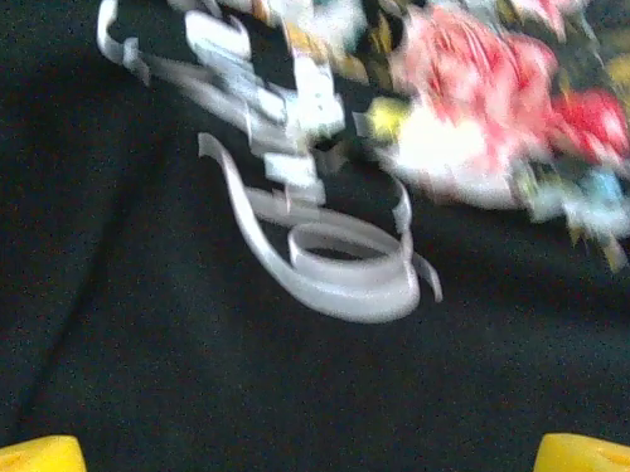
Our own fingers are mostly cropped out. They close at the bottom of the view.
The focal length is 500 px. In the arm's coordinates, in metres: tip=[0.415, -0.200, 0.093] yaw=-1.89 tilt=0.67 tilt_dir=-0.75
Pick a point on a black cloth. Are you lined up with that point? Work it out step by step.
Black cloth: pixel (263, 437)
Where the gripper would land if it went straight down: (240, 416)
Error right in the image ≈ 0.009 m
Error up in the image ≈ -0.007 m
Image right, in the arm's axes = (cos(yaw), sin(yaw)) = (cos(-1.89), sin(-1.89)) = (-0.314, -0.949)
Image up, in the arm's axes = (-sin(yaw), cos(yaw)) = (0.949, -0.314)
Move = error right * image right + error up * image up = 0.009 * (-0.314, -0.949) + (-0.007) * (0.949, -0.314) = (-0.009, -0.006) m
Target = tip + move = (0.415, -0.200) + (-0.009, -0.006) = (0.406, -0.206) m
Length of the move = sqrt((-0.009)^2 + (-0.006)^2) = 0.011 m
Lined up (within 0.02 m)? 0.011 < 0.02, so yes
